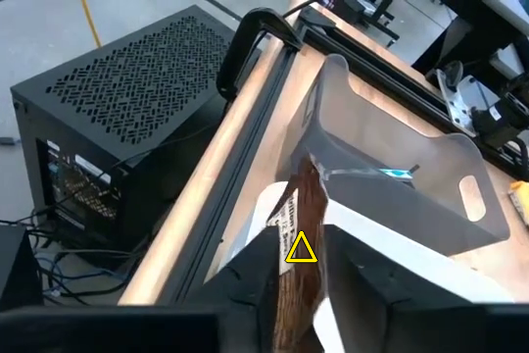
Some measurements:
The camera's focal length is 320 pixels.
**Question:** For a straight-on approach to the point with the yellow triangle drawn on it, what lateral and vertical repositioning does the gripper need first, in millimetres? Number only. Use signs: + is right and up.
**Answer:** [1, -4]

